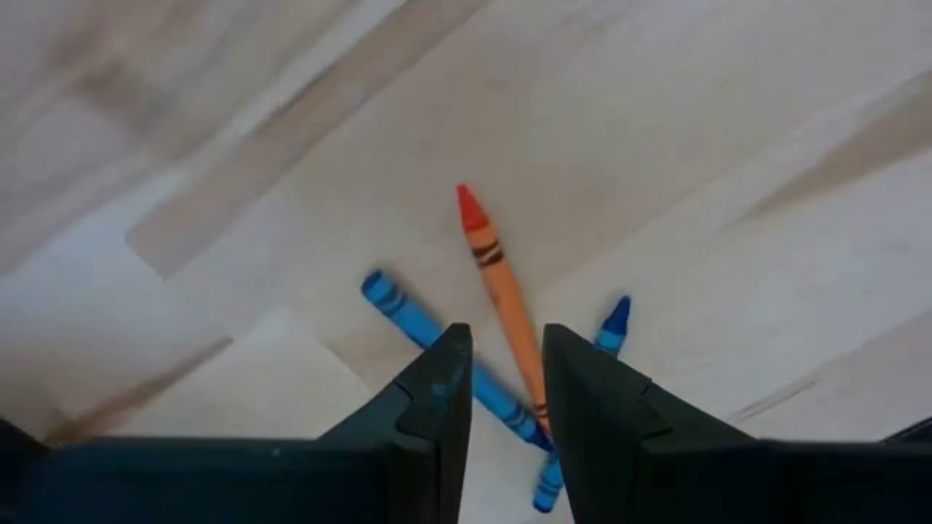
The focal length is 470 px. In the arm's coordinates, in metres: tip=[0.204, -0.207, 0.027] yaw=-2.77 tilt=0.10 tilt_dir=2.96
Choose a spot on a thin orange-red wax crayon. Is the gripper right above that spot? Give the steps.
Thin orange-red wax crayon: pixel (498, 293)
Going straight down, the gripper lands at: (491, 277)
Gap right in the image: about 0.002 m
Gap up in the image: about -0.005 m
Image right, in the arm's axes = (cos(yaw), sin(yaw)) = (cos(-2.77), sin(-2.77)) = (-0.932, -0.363)
Image up, in the arm's axes = (-sin(yaw), cos(yaw)) = (0.363, -0.932)
Move = gap right * image right + gap up * image up = 0.002 * (-0.932, -0.363) + (-0.005) * (0.363, -0.932) = (-0.004, 0.004) m
New position = tip + move = (0.204, -0.207) + (-0.004, 0.004) = (0.200, -0.203) m
Length of the move = sqrt((-0.004)^2 + 0.004^2) = 0.006 m
Lined up (within 0.02 m)? 0.006 < 0.02, so yes
